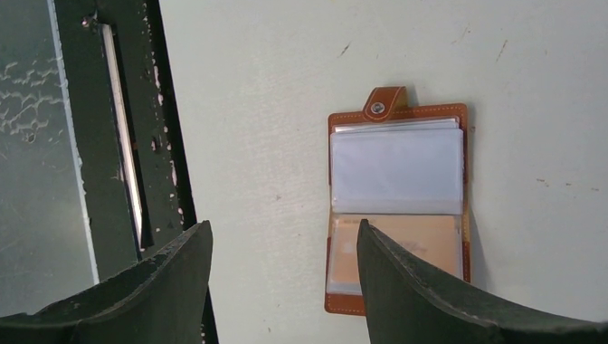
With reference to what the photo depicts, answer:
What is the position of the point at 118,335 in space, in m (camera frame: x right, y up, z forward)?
(-0.032, -0.028, 0.064)

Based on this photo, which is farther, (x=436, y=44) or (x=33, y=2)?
(x=33, y=2)

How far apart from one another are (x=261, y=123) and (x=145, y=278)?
0.870ft

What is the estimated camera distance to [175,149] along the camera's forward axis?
377 mm

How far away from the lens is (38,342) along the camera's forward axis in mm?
43

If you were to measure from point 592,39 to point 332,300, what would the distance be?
25.0 centimetres

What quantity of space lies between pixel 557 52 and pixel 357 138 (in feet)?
0.476

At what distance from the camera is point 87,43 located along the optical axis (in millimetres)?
406

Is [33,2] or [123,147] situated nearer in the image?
[123,147]

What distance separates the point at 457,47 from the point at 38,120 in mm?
439

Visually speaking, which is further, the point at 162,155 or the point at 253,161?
the point at 162,155

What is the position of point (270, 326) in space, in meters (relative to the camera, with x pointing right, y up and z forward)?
(-0.031, -0.138, 0.342)

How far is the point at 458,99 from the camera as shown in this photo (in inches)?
11.52

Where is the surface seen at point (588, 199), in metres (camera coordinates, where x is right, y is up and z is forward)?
(0.189, -0.019, 0.265)

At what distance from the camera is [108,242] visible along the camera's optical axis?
0.398 metres

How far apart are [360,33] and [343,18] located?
0.019 metres

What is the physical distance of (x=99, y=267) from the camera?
402mm

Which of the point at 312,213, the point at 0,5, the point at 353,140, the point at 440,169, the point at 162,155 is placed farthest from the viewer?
the point at 0,5

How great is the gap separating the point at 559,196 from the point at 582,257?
0.141ft

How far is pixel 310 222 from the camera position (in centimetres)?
33.0

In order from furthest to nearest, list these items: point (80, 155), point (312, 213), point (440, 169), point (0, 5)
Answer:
point (0, 5), point (80, 155), point (312, 213), point (440, 169)

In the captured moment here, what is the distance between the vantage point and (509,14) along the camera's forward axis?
28.2 centimetres

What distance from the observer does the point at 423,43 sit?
0.300 meters
